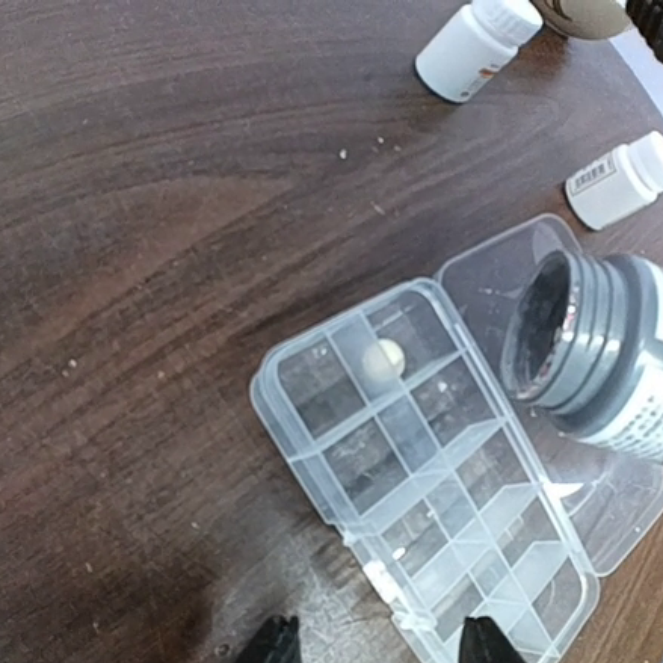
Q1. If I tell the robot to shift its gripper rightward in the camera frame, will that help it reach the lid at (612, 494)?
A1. yes

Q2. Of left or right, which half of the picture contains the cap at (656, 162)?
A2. right

